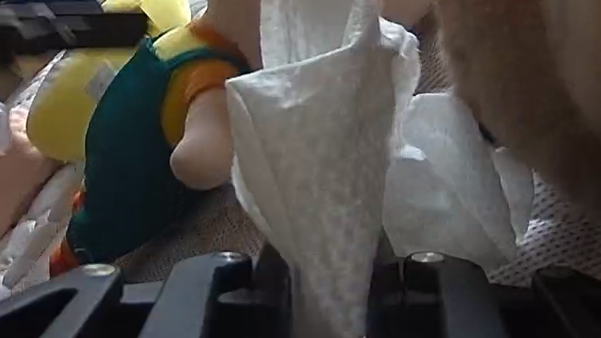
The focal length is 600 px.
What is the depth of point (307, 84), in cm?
10.5
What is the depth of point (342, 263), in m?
0.098
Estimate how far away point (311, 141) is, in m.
0.103
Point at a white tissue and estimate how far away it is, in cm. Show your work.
Position in the image: (312, 120)
Endpoints: (229, 101), (393, 137)
Size in the image = √((393 − 229)² + (137 − 101)²) = 168 px
Physical size ≈ 3.0 cm
Depth = focal length × physical size / size in the image = 600 × 3.0 / 168 = 10.7 cm
